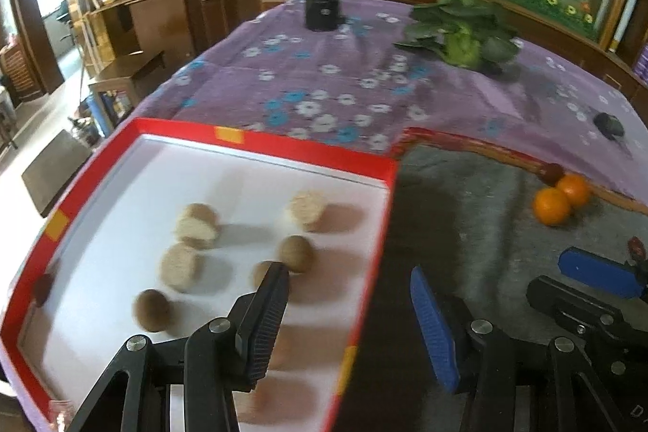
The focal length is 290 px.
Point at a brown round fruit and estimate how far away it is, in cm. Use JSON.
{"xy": [295, 250], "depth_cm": 15.9}
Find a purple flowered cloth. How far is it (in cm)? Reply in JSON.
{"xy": [345, 88], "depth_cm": 31.0}
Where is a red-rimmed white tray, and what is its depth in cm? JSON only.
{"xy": [107, 234], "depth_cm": 17.5}
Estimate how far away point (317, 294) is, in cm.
16.3
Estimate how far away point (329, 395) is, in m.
0.13
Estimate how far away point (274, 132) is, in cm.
26.0
